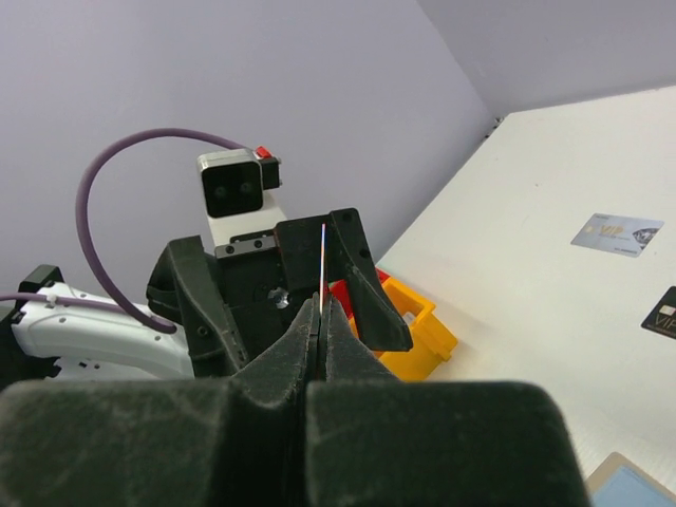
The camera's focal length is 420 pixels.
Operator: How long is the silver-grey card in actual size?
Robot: 3.1 inches
